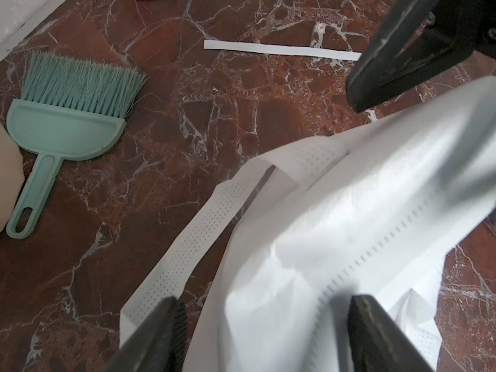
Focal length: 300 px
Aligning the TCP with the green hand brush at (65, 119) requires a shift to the left.
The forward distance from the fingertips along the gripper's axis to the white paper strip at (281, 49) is 37.0 cm.
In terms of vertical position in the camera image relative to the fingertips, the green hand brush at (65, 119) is further up.
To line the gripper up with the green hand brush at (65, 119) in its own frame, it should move 22.5 cm left and 3.8 cm down.
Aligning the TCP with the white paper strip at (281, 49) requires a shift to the right.
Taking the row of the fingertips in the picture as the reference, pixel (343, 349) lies below it.
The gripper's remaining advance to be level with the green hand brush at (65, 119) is 24.4 cm.
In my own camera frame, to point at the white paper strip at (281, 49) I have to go up.
